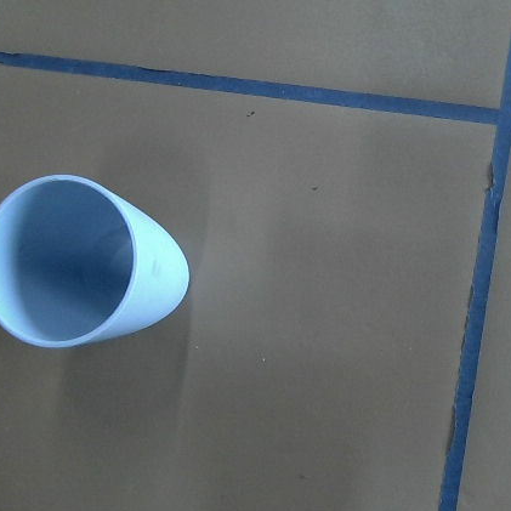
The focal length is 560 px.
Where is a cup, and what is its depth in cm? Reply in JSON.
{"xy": [78, 268], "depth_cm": 33.9}
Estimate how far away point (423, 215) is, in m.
0.344
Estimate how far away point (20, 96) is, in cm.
38.1
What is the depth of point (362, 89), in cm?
35.5
